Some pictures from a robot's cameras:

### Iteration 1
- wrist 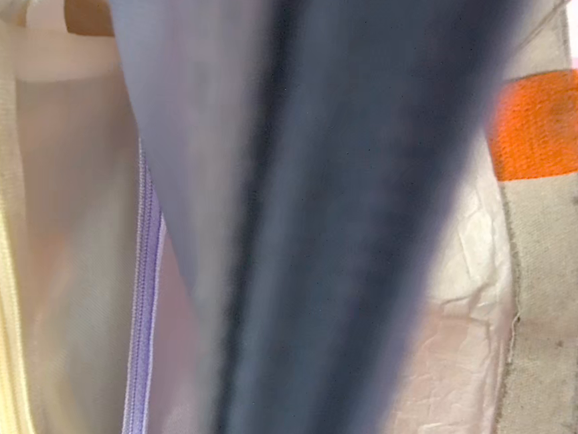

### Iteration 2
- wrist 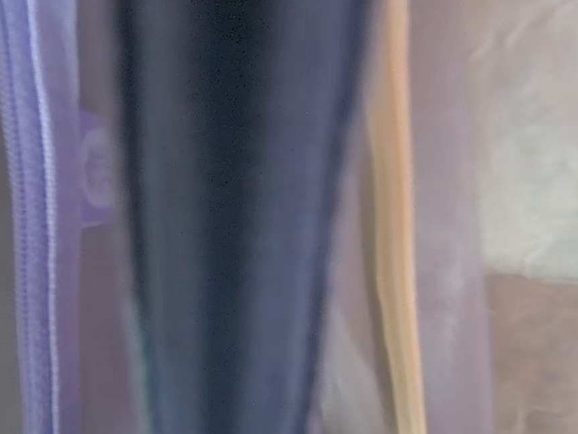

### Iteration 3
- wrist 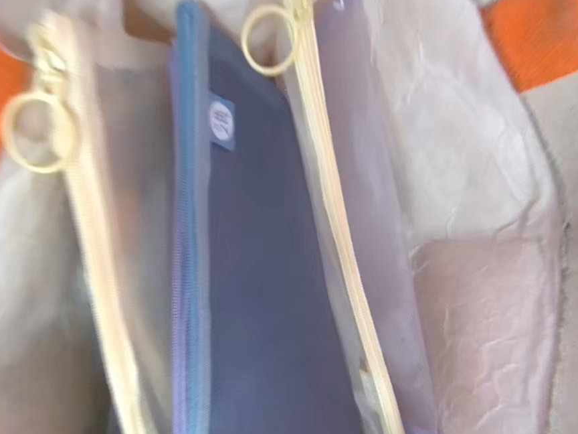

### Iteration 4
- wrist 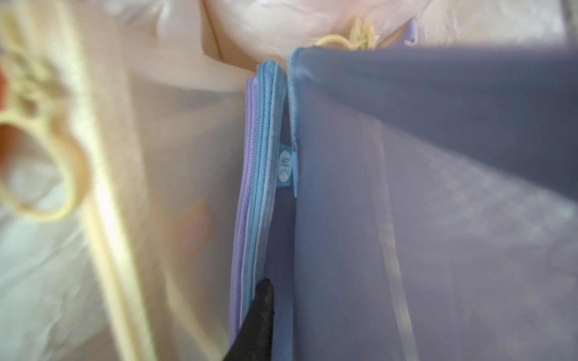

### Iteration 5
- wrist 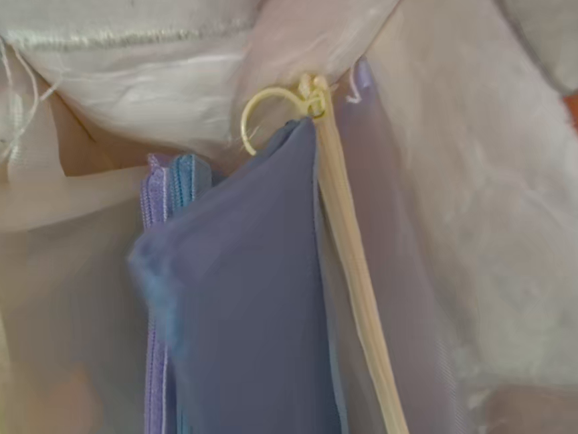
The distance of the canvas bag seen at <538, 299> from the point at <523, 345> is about 0.9 inches.
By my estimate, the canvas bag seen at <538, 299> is 7.3 inches from the camera.
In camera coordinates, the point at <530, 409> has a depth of 7.8 inches.
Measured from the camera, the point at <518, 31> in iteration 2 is 5.1 inches away.
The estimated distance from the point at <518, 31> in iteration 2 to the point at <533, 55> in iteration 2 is 0.3 inches.
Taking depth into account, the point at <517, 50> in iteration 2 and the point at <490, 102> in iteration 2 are 0.6 inches apart.
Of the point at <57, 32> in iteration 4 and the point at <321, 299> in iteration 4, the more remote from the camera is the point at <321, 299> in iteration 4.
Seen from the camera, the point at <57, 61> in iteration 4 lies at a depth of 1.8 inches.
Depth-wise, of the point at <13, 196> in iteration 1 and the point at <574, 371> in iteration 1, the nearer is the point at <13, 196> in iteration 1.
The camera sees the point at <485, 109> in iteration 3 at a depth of 9.3 inches.
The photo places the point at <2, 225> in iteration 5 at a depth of 3.9 inches.
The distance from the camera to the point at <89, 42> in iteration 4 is 2.0 inches.
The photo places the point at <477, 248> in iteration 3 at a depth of 10.2 inches.
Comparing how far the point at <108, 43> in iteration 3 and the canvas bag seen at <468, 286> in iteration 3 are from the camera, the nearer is the point at <108, 43> in iteration 3.
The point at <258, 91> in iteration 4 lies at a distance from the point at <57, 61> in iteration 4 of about 1.9 inches.
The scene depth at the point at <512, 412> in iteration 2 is 6.0 inches.
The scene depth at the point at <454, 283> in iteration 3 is 10.1 inches.
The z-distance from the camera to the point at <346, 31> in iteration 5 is 5.9 inches.
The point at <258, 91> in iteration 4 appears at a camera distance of 2.7 inches.
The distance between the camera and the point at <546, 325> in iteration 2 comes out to 6.2 inches.
